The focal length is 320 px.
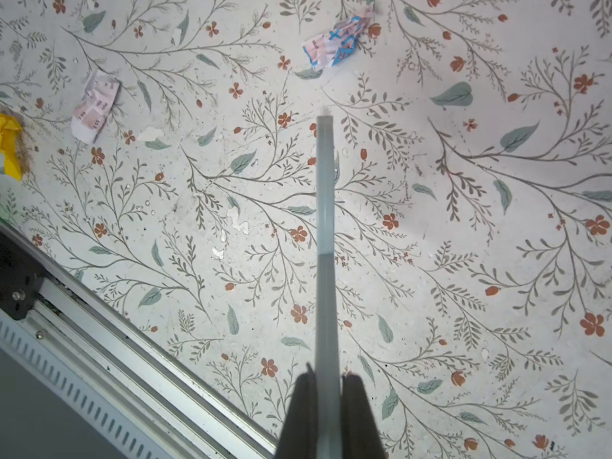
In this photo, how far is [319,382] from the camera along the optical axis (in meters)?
0.090

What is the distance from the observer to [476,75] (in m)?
0.252

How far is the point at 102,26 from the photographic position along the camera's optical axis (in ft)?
1.168

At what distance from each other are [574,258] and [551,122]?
4.14 inches

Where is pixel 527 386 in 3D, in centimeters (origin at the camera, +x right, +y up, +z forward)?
(19.0, -12.6, 26.4)

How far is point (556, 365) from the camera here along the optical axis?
255mm

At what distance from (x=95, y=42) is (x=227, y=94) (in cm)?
17.0

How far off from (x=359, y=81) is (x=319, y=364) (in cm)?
25.2

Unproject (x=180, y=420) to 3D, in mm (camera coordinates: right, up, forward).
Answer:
(-136, -196, 373)

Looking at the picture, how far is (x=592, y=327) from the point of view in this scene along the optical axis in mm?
245

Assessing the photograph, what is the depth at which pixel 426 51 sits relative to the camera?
26.2 cm

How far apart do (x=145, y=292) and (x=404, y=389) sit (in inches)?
11.29

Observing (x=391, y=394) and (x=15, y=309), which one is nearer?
(x=391, y=394)

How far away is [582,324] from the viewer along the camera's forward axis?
24.7cm

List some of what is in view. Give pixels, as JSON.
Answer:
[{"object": "brush", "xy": [325, 231]}]

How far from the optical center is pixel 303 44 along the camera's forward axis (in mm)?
285

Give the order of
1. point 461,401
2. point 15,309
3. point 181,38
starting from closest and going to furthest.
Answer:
point 461,401, point 181,38, point 15,309

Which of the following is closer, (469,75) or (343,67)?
(469,75)
